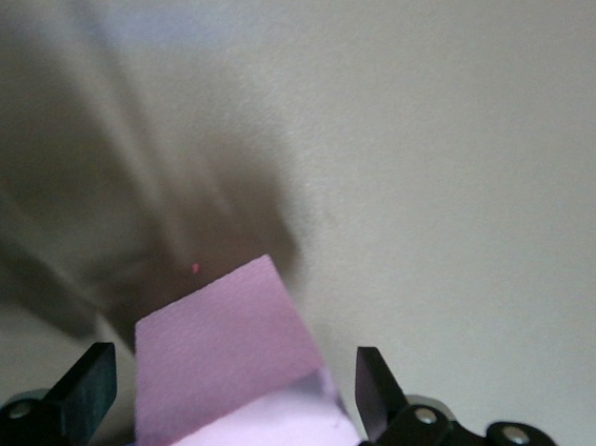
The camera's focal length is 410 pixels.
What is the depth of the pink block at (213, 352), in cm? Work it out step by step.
Real span ≈ 5.5 cm
Opposite edges: (137, 392), (295, 310)
Apparent span = √((295 − 137)² + (392 − 310)²) = 178 px
Depth = focal length × real span ÷ apparent span = 410 × 5.5 ÷ 178 = 12.7 cm
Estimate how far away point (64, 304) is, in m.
0.150
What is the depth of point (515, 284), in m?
0.209
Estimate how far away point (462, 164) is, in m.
0.168
